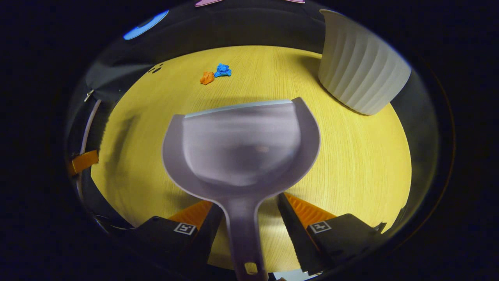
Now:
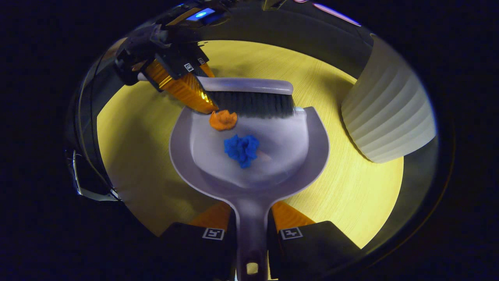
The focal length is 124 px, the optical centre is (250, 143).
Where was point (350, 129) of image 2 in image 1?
[337, 95]
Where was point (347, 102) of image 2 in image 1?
[323, 75]
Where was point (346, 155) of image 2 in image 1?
[345, 117]
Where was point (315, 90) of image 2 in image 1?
[290, 73]
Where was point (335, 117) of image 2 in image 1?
[319, 90]
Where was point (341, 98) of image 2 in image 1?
[315, 73]
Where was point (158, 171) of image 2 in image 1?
[184, 201]
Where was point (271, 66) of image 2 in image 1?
[240, 64]
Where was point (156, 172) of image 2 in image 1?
[182, 204]
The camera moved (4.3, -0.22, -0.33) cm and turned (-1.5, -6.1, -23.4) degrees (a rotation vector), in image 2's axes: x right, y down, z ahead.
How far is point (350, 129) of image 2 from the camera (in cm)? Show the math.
Same point in image 1: (337, 95)
Lens distortion: too large to triangulate
Depth by eye ≈ 16.1 cm
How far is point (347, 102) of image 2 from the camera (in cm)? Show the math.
Same point in image 1: (323, 75)
Lens distortion: too large to triangulate
Depth by eye ≈ 16.3 cm
